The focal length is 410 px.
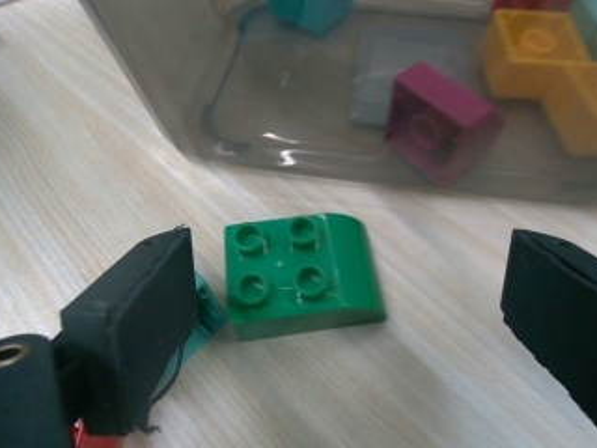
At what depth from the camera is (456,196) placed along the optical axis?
155mm

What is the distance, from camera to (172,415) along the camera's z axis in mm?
118

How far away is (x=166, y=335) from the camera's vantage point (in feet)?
0.268

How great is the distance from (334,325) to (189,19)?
0.314ft

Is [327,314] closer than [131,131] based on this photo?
Yes

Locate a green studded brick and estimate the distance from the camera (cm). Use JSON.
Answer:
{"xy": [303, 275], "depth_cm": 11.7}

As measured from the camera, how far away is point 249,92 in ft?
0.401

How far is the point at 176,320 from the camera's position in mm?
86

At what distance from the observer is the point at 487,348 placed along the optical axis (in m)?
0.124

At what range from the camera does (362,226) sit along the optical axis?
0.448 ft

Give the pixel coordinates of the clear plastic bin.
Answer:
(153,101)

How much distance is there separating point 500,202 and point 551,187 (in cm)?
1.9

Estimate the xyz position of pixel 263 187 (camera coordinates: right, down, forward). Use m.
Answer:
(-0.013, -0.014, 0.160)

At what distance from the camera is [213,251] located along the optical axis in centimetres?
14.6

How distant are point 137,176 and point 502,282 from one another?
0.143m

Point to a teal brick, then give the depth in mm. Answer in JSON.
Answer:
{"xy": [206, 318], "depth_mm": 129}

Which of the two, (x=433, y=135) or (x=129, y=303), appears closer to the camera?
(x=129, y=303)

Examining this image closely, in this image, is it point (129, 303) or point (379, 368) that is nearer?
point (129, 303)

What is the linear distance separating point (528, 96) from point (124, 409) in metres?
0.117

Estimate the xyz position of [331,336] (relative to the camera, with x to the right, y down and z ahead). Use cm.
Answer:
(1.0, 3.6, 12.9)
